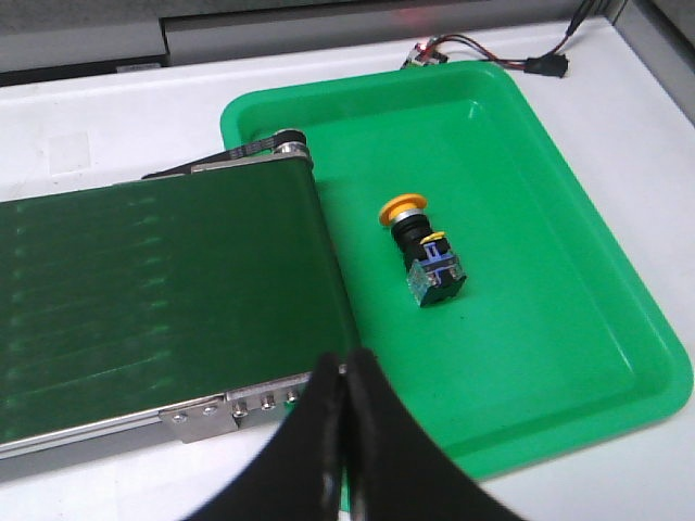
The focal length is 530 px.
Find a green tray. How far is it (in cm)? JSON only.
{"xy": [554, 355], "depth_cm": 37.1}
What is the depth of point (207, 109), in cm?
48.1
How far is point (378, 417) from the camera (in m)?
0.084
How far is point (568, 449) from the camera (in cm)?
30.8
